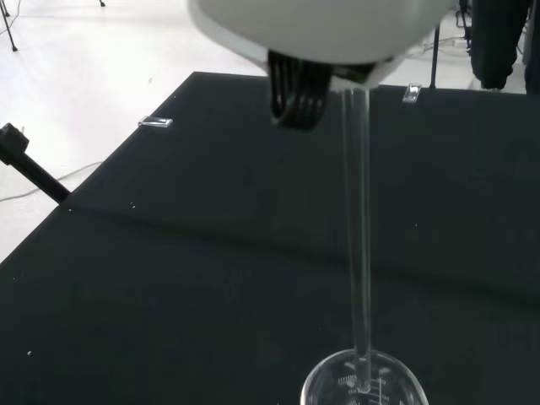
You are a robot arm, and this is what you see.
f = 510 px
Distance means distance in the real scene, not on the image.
The distance from the point at (17, 279) to the point at (160, 45) is 240.8 cm.
Judging by eye, the point at (26, 35) is 300.8 cm from the camera.
The real-world distance between the point at (415, 60) and the point at (63, 315) is approximately 209.2 cm.
The depth at the point at (415, 60) is 226.0 cm.
The range from the camera to the point at (483, 234) is 49.6 cm.
The point at (17, 279) is at a depth of 51.8 cm.
From the viewpoint of this photo, the point at (193, 223) is 55.2 cm away.
Straight-line distance, the point at (193, 223) to the point at (26, 35): 296.7 cm.
